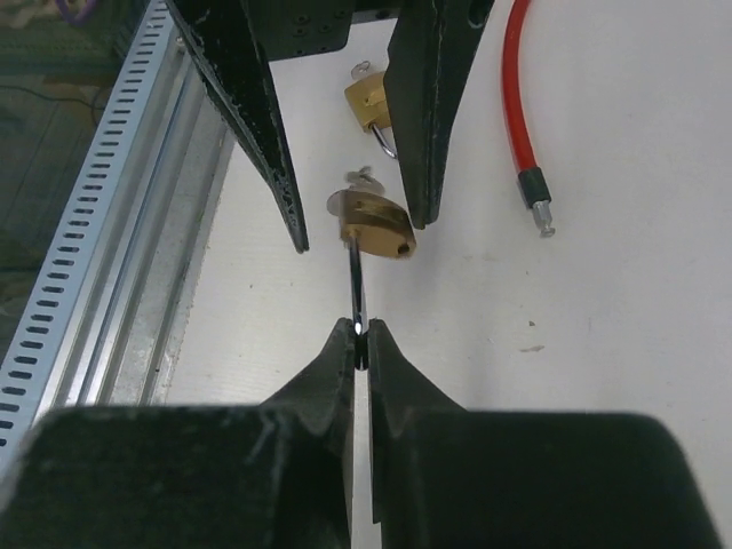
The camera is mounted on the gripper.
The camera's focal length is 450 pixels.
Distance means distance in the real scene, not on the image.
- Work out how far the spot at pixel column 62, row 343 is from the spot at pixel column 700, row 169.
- Approx. 18.5 inches
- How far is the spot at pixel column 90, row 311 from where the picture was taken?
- Approx. 12.6 inches
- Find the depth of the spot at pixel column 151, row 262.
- Approx. 13.1 inches
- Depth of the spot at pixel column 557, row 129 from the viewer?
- Approx. 13.2 inches
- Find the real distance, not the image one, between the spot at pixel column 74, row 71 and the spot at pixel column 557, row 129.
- Approx. 25.1 inches
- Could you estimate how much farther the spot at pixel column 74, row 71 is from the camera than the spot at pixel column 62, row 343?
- Approx. 11.6 inches
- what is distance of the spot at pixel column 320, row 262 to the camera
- Approx. 12.4 inches
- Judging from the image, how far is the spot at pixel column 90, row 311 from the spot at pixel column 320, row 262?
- Approx. 6.8 inches
